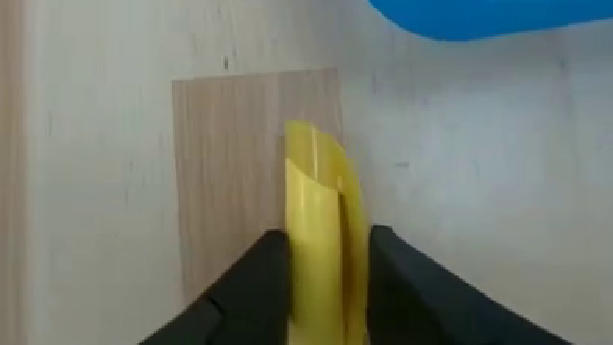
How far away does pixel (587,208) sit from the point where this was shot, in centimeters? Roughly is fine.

11 cm

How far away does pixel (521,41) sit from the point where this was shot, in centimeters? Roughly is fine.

11 cm

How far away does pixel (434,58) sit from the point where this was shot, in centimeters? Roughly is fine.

11 cm

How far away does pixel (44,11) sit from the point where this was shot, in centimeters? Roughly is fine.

10 cm

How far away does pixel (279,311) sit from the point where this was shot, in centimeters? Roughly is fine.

8 cm

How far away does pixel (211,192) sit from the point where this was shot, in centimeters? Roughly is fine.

10 cm

